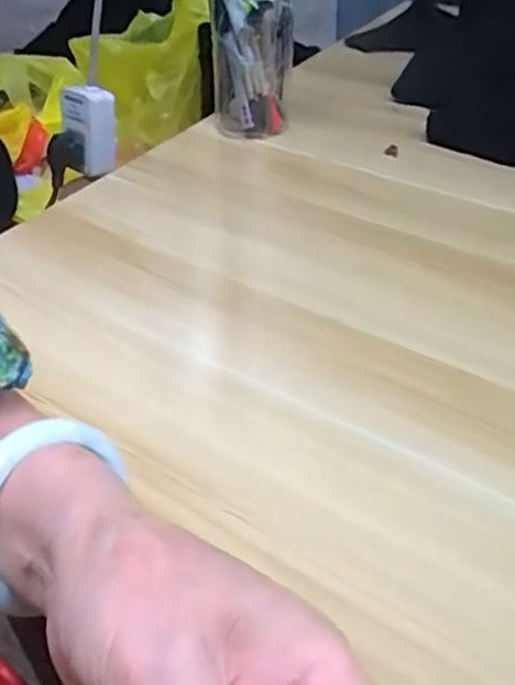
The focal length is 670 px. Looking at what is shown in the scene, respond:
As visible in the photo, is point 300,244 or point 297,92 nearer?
point 300,244

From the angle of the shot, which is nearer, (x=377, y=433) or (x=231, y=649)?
(x=231, y=649)

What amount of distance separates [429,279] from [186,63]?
0.443m

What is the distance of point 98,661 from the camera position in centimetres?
14.6

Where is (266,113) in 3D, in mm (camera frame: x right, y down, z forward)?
(9, -243, 729)

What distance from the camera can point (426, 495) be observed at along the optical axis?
1.251 feet

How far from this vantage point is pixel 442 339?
1.614 ft

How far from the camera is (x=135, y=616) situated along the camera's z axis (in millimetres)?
149

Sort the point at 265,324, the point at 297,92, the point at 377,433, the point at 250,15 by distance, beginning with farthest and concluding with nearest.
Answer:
the point at 297,92 → the point at 250,15 → the point at 265,324 → the point at 377,433

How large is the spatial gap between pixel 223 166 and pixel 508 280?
315 mm

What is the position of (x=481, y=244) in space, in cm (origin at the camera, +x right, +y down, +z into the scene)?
(18.9, -8.2, 58.2)

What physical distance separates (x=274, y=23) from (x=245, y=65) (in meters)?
0.047

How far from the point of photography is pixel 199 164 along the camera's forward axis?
0.706m

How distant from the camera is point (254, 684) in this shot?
0.149m

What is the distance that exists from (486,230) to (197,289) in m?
0.258

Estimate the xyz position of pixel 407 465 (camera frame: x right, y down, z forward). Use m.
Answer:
(0.089, 0.074, 0.398)

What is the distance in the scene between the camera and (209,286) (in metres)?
0.545

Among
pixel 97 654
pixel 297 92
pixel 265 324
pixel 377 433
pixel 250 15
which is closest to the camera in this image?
pixel 97 654

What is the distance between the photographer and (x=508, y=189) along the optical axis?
653mm

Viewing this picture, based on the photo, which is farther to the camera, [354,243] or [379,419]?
[354,243]

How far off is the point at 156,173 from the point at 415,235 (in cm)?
27.4

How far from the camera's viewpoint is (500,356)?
478 millimetres

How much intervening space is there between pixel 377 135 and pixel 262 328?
343 mm
